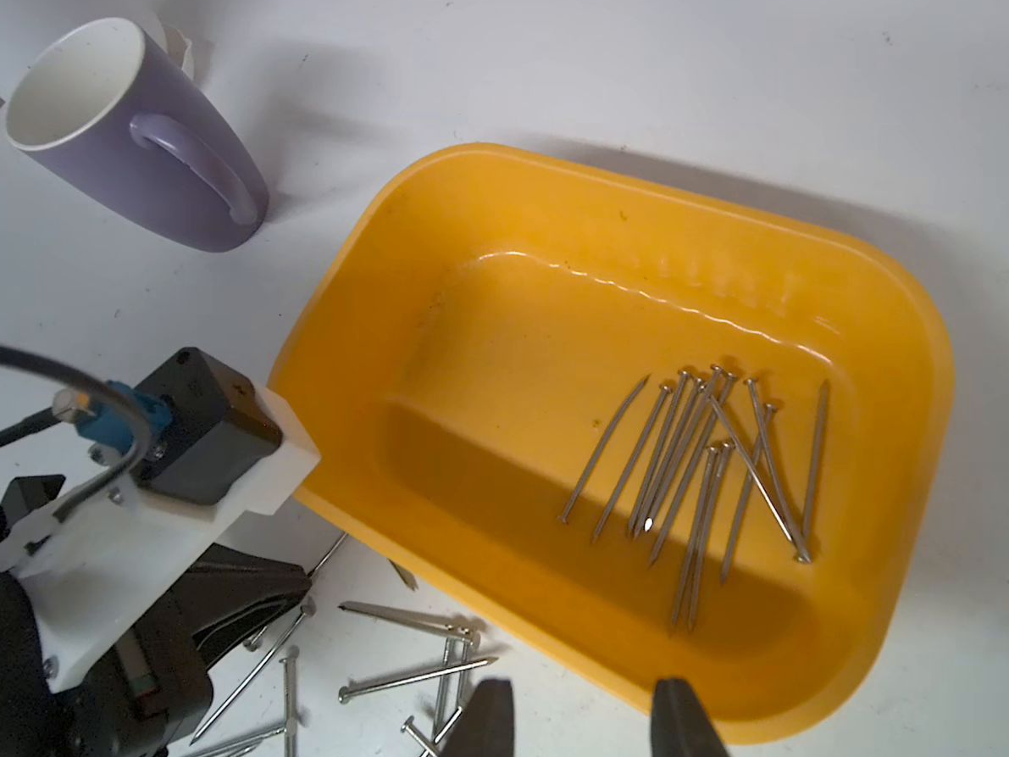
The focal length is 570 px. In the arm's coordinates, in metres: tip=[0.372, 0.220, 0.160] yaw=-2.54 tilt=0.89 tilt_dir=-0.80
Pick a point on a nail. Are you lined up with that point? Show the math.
Nail: pixel (646, 375)
Spot straight below the gripper: (636, 682)
Error right in the picture ≈ 0.003 m
Error up in the picture ≈ 0.119 m
Picture right, in the arm's axes = (cos(yaw), sin(yaw)) = (cos(-2.54), sin(-2.54)) = (-0.824, -0.566)
Picture up, in the arm's axes = (-sin(yaw), cos(yaw)) = (0.566, -0.824)
Move = error right × picture right + error up × picture up = 0.003 × (-0.824, -0.566) + 0.119 × (0.566, -0.824) = (0.065, -0.100) m
Target = tip + move = (0.372, 0.220) + (0.065, -0.100) = (0.437, 0.120) m
Distance to move = √(0.065² + (-0.100)²) = 0.119 m
Lined up (within 0.02 m)? 0.119 ≥ 0.02, so no
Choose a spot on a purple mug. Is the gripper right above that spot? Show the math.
Purple mug: pixel (110, 117)
Spot straight below the gripper: (636, 682)
Error right in the picture ≈ -0.236 m
Error up in the picture ≈ 0.219 m
Picture right, in the arm's axes = (cos(yaw), sin(yaw)) = (cos(-2.54), sin(-2.54)) = (-0.824, -0.566)
Picture up, in the arm's axes = (-sin(yaw), cos(yaw)) = (0.566, -0.824)
Move = error right × picture right + error up × picture up = -0.236 × (-0.824, -0.566) + 0.219 × (0.566, -0.824) = (0.318, -0.047) m
Target = tip + move = (0.372, 0.220) + (0.318, -0.047) = (0.690, 0.173) m
Distance to move = √(0.318² + (-0.047)²) = 0.321 m
Lined up (within 0.02 m)? 0.321 ≥ 0.02, so no
